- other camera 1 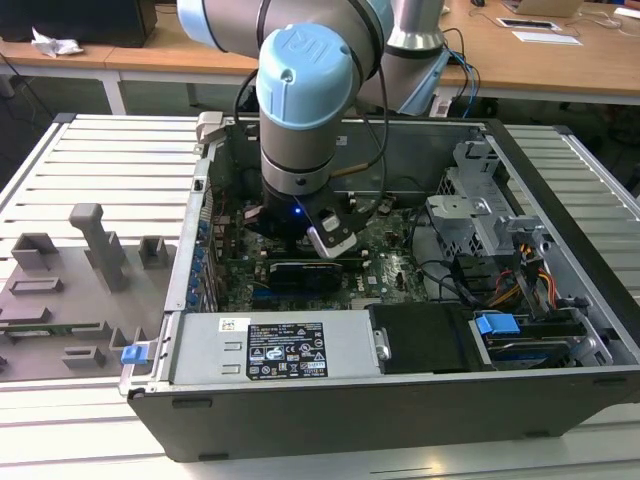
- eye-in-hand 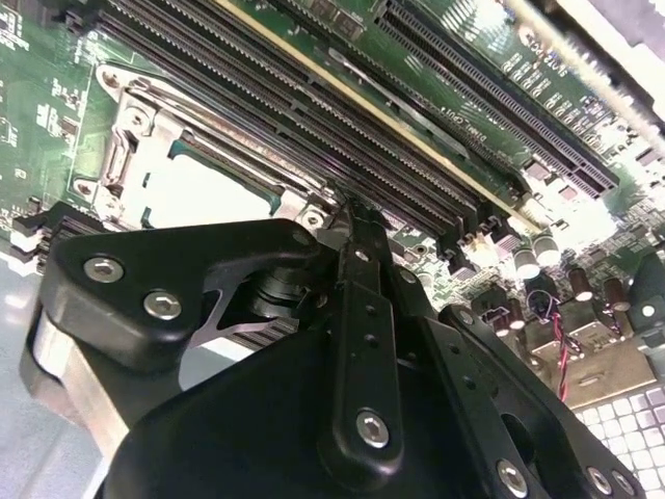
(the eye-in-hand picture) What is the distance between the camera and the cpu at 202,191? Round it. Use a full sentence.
The cpu at 202,191 lies at roughly 15 cm from the camera.

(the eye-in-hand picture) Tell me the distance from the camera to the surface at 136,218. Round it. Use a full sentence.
The surface at 136,218 appears at a camera distance of 17 cm.

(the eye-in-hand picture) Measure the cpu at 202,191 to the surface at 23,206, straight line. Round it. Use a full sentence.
distance from the cpu at 202,191 to the surface at 23,206 is roughly 9 cm

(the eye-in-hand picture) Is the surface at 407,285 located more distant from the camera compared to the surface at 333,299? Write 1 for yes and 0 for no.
1

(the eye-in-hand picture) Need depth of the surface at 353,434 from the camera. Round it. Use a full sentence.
The surface at 353,434 has a depth from the camera of 6 cm.

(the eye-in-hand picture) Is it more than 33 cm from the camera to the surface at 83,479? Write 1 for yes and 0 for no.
0

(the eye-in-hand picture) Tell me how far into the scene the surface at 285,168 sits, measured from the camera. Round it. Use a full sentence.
The surface at 285,168 lies at roughly 15 cm from the camera.

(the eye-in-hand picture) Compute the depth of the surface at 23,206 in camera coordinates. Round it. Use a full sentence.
From the look of it, the surface at 23,206 is 18 cm from the camera.

